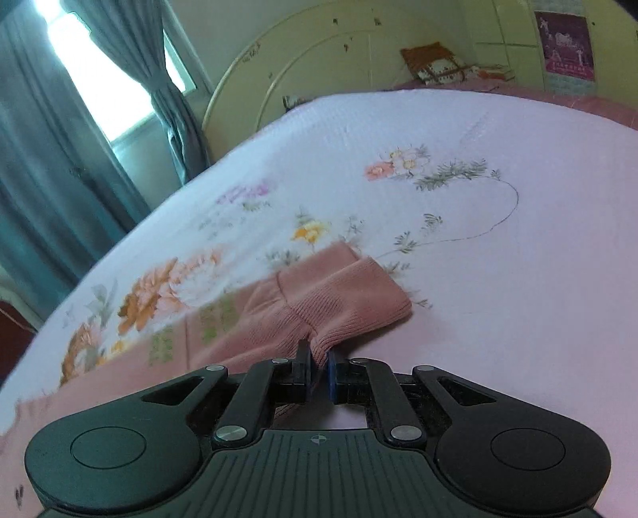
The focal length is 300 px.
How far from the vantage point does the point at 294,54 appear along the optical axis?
45.44 inches

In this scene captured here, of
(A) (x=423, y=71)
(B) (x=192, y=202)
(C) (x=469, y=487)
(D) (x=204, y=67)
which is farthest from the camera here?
(A) (x=423, y=71)

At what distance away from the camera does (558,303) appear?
0.13 metres

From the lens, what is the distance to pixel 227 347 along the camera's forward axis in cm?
17.4

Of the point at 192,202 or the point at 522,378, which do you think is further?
the point at 192,202

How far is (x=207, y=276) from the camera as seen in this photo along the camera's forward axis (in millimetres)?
289

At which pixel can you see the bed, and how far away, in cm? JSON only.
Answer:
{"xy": [499, 247], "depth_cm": 17.4}

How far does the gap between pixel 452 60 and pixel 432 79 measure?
0.29 m

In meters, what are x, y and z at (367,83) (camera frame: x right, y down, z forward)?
(0.275, -1.063, 1.378)

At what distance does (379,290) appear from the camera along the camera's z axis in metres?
0.16

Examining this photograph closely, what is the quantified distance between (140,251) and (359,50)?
1547 mm

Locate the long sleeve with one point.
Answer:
(255, 319)

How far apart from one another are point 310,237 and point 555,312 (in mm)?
205

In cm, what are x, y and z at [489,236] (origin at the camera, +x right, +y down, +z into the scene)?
(12.1, -2.7, 18.3)

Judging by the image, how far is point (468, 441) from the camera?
49mm

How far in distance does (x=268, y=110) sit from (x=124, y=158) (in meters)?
0.72

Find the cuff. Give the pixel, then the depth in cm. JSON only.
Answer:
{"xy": [351, 303], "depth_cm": 15.6}

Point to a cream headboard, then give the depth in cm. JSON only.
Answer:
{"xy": [339, 68], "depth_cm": 127.8}

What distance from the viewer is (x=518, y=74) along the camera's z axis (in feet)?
4.73

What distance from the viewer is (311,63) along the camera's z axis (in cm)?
121.2

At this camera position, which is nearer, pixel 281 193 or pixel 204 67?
pixel 281 193
